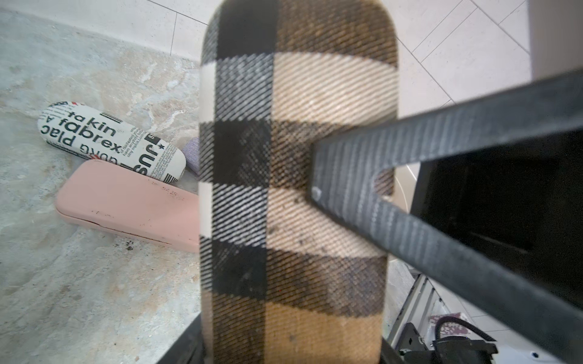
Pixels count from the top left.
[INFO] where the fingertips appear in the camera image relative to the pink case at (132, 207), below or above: below
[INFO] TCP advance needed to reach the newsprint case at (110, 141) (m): 0.195
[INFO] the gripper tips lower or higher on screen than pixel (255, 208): lower
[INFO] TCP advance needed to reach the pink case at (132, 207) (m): 0.144
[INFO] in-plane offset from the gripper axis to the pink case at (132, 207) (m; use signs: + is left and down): (+0.178, +0.037)
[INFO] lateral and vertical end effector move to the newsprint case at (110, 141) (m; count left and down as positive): (+0.219, -0.024)
